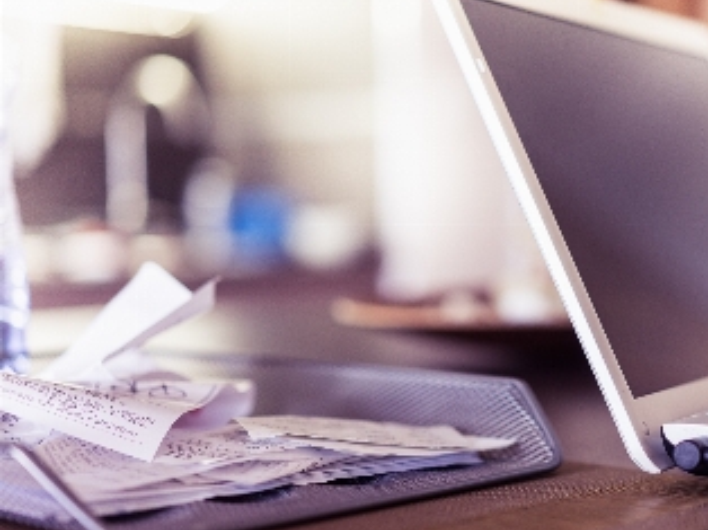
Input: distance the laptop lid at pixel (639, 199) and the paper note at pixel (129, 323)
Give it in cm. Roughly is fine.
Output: Approximately 23 centimeters.
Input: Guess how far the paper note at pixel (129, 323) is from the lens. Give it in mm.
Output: 711 millimeters from the camera.
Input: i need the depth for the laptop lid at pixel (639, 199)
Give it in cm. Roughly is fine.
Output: Approximately 77 centimeters.
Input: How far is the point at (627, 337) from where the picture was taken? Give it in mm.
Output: 703 millimeters or so.
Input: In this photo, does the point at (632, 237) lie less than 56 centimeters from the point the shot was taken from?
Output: no
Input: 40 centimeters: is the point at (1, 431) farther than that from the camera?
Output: yes
